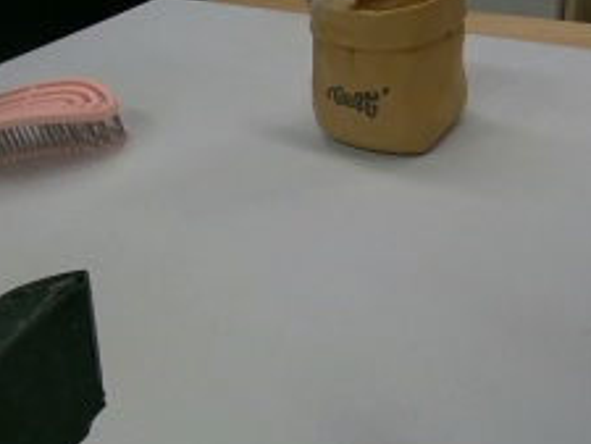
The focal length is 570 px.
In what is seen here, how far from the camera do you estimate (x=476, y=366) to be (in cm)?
18.8

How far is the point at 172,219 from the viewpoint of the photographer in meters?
0.301

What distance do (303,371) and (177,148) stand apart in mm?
206

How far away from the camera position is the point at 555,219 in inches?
9.47

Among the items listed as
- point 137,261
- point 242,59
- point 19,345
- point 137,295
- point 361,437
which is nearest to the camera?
point 19,345

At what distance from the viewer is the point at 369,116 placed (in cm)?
29.4

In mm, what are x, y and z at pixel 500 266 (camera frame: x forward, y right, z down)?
(224, 82, 18)

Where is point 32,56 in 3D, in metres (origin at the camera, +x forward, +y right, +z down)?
(0.593, -0.263, -0.166)

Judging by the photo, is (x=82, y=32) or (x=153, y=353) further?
(x=82, y=32)

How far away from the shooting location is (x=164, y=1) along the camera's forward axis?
2.198 feet

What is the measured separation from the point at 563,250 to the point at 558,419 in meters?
0.080

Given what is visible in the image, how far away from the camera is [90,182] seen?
0.351 metres

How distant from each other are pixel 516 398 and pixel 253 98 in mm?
286

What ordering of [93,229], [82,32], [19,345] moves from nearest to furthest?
1. [19,345]
2. [93,229]
3. [82,32]

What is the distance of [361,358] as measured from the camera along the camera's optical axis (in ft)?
0.661

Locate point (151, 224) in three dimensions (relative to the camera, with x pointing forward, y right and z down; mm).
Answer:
(300, -74, 2)

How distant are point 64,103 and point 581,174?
0.307 meters

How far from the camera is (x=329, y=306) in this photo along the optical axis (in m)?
0.226

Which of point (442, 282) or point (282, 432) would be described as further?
point (442, 282)

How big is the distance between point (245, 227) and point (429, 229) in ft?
0.292

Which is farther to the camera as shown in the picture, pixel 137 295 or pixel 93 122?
pixel 93 122

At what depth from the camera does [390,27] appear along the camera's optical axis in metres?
0.263

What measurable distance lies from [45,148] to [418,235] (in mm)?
276
